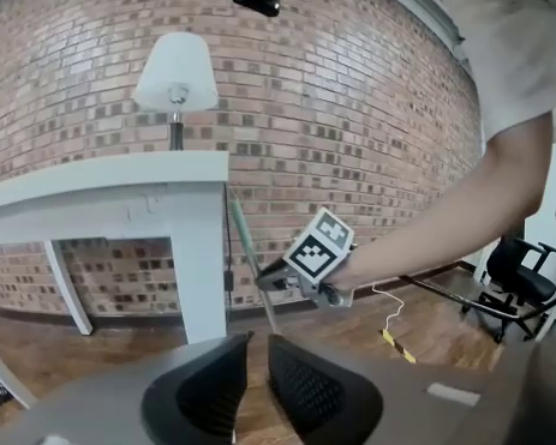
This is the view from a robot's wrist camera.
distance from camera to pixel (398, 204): 48.9 inches
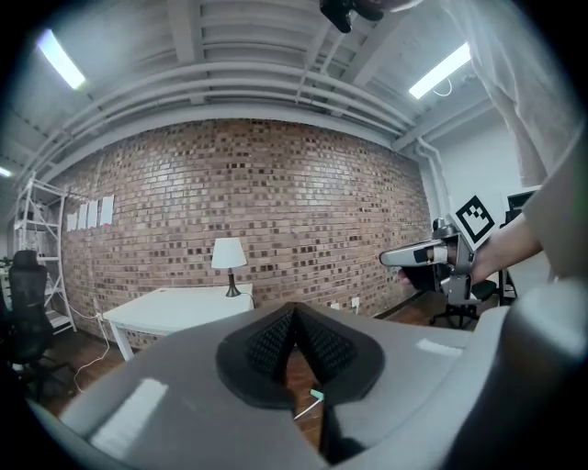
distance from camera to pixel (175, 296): 28.5 inches
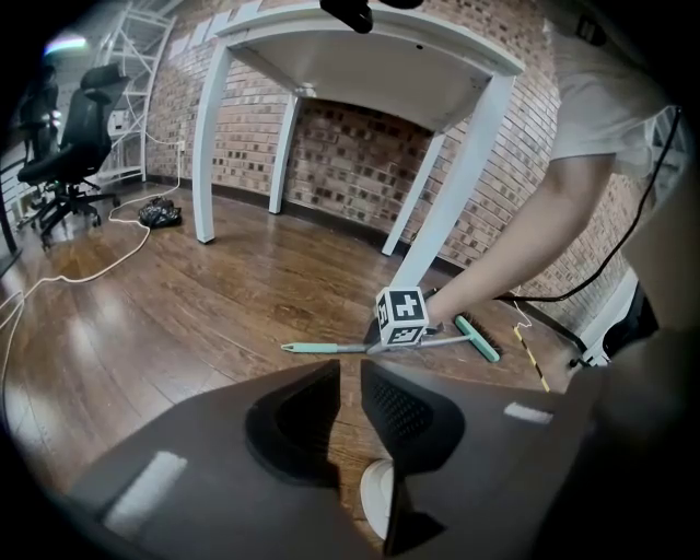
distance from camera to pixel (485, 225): 31.2 inches
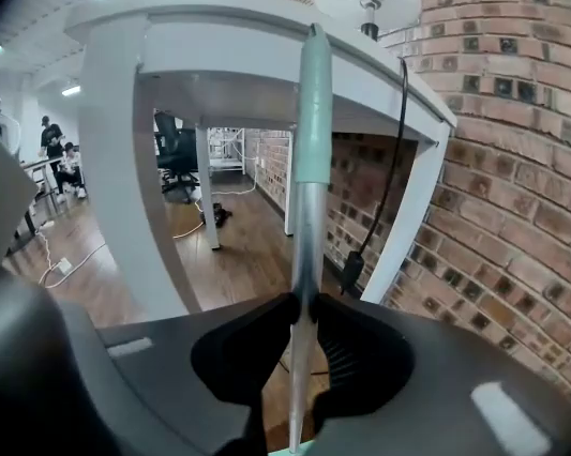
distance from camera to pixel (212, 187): 81.1 inches
